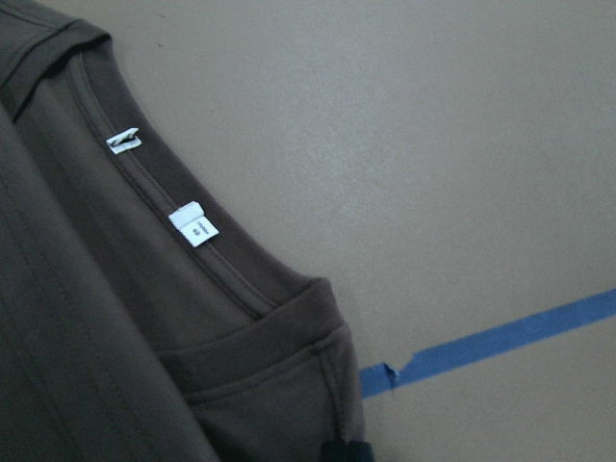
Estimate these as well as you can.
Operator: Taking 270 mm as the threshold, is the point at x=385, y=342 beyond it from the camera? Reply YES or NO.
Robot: NO
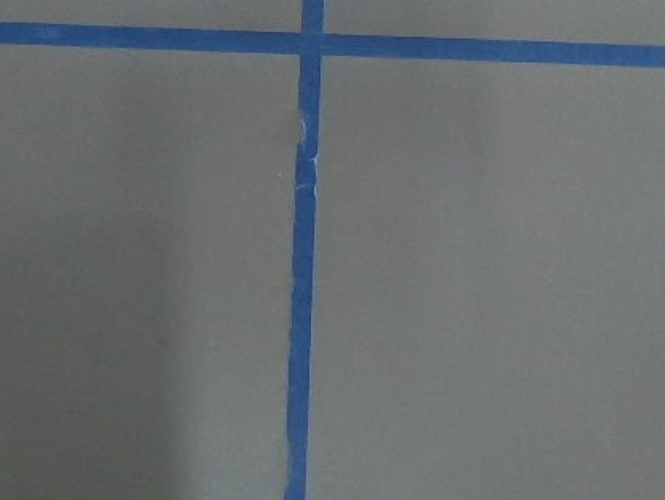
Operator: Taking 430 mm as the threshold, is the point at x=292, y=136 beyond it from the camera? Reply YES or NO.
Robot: NO
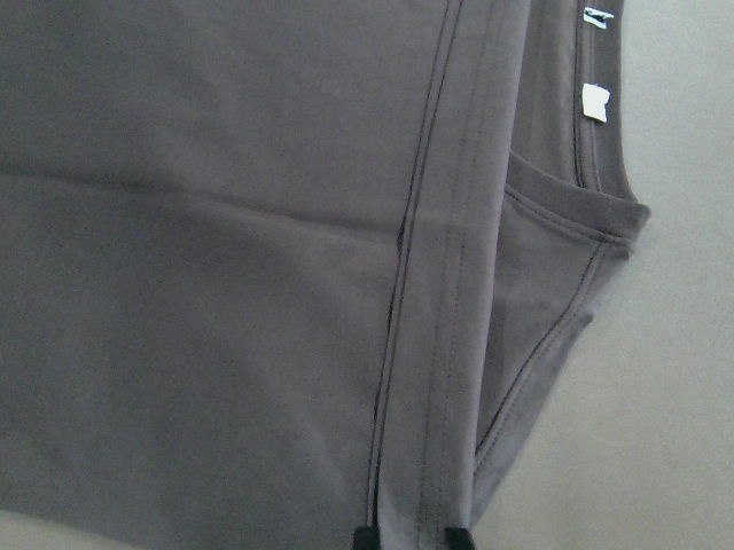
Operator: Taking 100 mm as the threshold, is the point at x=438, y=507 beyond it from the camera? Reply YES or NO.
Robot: YES
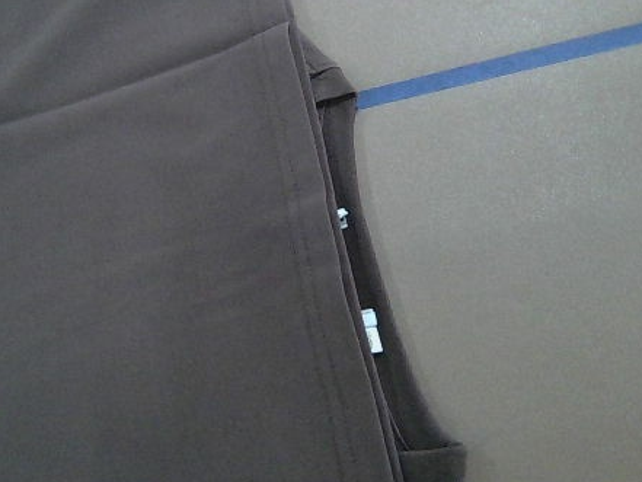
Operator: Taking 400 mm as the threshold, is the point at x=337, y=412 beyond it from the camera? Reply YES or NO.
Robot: NO
